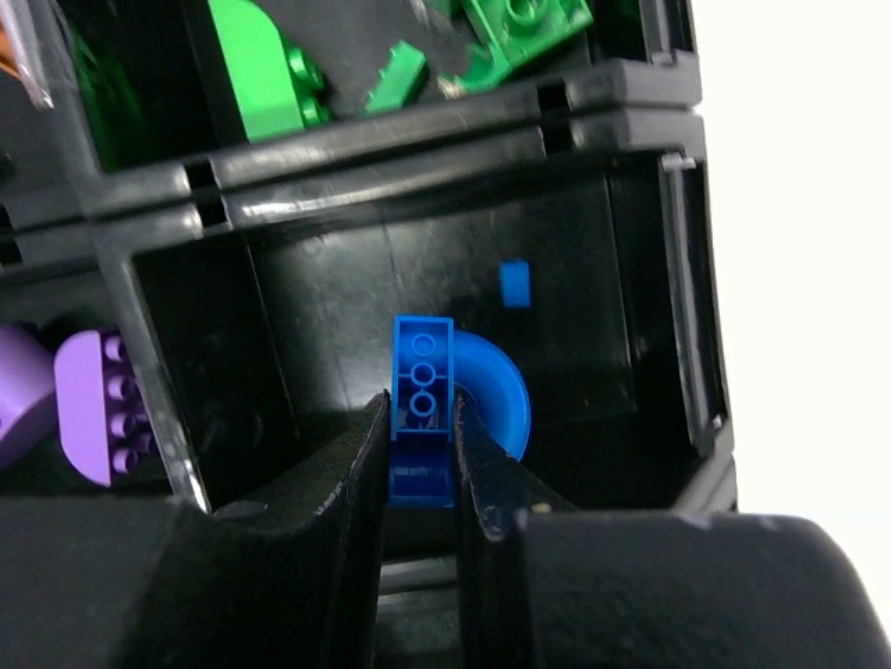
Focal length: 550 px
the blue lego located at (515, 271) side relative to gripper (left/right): Right
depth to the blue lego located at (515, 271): 7.9 in
